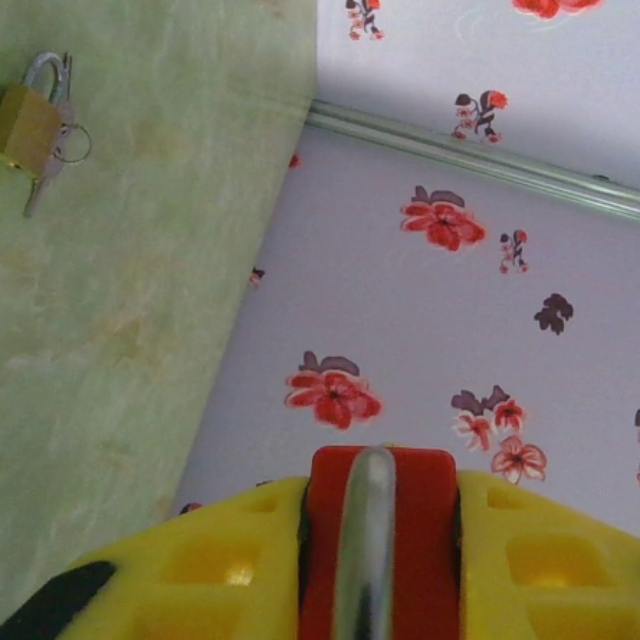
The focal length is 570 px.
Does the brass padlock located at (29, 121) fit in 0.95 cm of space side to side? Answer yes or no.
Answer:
No.
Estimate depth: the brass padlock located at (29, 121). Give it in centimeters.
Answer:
The depth is 18.9 cm.
